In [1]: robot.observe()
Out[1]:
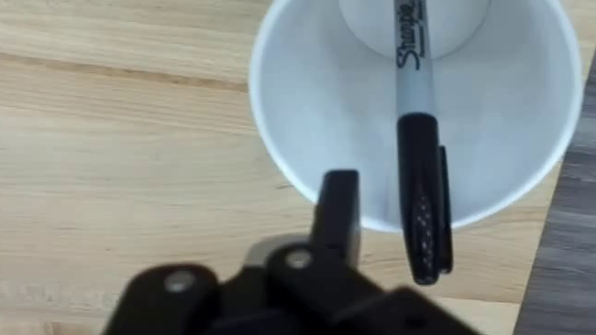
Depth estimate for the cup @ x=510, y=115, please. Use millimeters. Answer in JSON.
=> {"estimate_mm": 210}
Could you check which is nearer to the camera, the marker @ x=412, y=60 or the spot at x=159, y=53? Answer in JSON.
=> {"estimate": "marker @ x=412, y=60"}
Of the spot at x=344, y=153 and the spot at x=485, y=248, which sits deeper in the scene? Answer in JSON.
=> {"estimate": "spot at x=485, y=248"}
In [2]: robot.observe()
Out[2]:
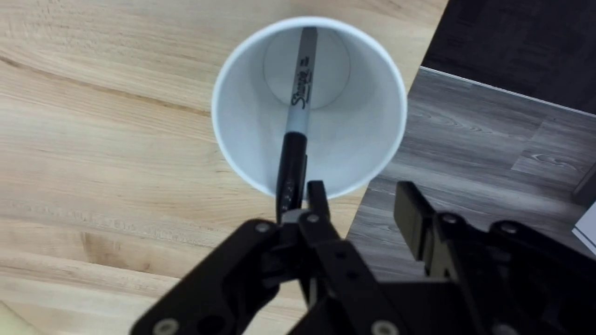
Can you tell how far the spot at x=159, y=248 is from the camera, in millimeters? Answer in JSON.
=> {"estimate_mm": 342}
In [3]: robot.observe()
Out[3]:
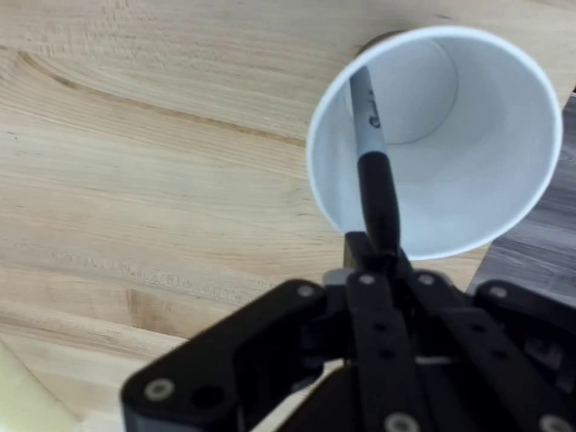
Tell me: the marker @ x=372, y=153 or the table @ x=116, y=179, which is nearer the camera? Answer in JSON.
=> {"estimate": "marker"}
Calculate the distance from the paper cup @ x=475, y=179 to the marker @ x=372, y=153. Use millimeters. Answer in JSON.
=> {"estimate_mm": 68}
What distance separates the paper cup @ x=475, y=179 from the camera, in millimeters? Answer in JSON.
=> {"estimate_mm": 213}
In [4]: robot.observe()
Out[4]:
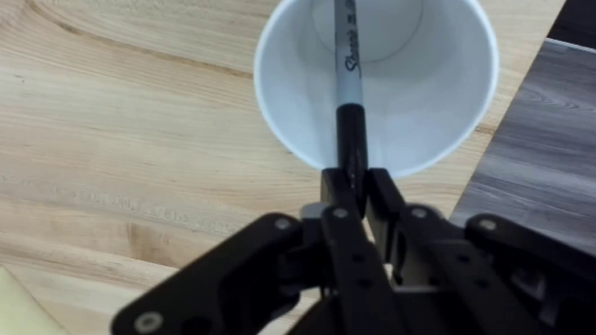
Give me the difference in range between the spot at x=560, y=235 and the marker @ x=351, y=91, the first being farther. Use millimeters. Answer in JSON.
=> {"estimate_mm": 1292}
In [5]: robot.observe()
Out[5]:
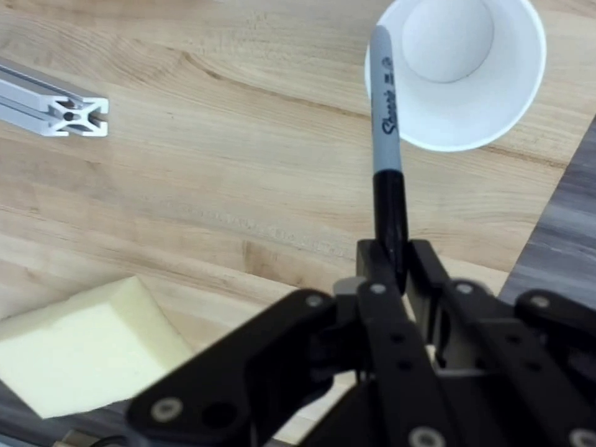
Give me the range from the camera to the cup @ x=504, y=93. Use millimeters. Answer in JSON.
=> {"estimate_mm": 291}
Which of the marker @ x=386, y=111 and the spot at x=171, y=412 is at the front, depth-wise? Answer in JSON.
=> {"estimate": "spot at x=171, y=412"}
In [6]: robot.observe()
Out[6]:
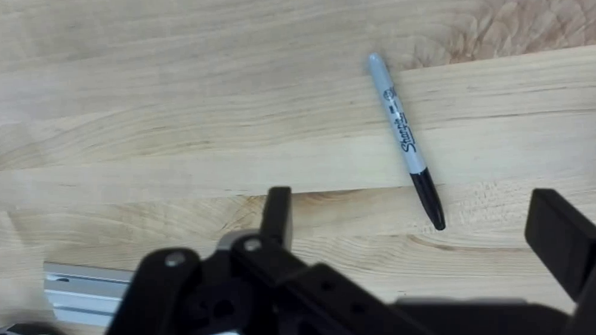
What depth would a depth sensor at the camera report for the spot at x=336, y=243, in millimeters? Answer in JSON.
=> {"estimate_mm": 355}
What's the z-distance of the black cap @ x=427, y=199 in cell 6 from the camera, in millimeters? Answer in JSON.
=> {"estimate_mm": 299}
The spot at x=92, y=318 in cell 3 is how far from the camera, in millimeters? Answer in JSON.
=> {"estimate_mm": 373}
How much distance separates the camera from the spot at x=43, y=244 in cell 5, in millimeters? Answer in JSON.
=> {"estimate_mm": 530}
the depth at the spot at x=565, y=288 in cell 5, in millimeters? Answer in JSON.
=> {"estimate_mm": 1430}
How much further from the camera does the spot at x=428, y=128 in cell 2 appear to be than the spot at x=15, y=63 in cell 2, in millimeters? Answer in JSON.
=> {"estimate_mm": 1013}
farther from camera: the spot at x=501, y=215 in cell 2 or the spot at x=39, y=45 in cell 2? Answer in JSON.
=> {"estimate": "spot at x=501, y=215 in cell 2"}
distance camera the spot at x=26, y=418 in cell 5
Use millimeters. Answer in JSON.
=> {"estimate_mm": 2546}
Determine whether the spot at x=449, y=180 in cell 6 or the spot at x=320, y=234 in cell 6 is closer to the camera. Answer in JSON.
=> {"estimate": "spot at x=449, y=180 in cell 6"}
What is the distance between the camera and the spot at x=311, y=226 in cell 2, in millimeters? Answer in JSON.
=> {"estimate_mm": 121}
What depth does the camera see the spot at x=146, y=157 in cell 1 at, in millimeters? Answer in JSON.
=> {"estimate_mm": 330}
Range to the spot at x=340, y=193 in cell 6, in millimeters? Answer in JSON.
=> {"estimate_mm": 333}
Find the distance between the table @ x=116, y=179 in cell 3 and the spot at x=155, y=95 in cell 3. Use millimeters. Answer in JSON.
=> {"estimate_mm": 69}
